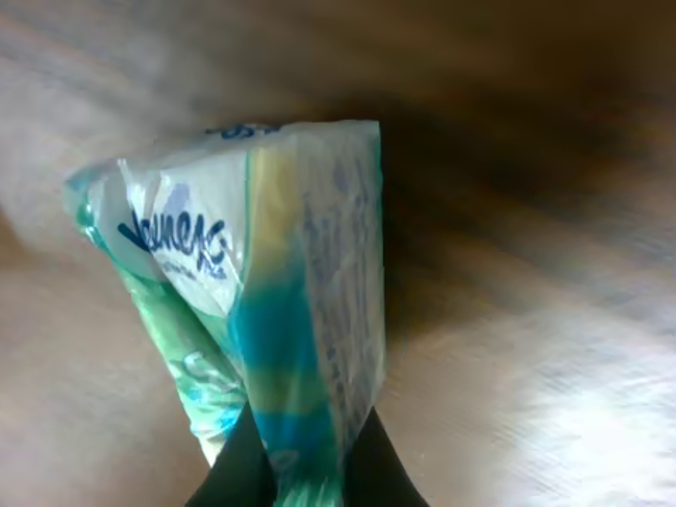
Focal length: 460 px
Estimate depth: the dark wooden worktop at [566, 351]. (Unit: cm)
8.5 cm.

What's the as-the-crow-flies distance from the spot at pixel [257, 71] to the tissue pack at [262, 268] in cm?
Roughly 4.5 cm in a straight line.

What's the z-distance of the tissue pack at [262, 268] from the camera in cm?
5.7 cm, roughly.

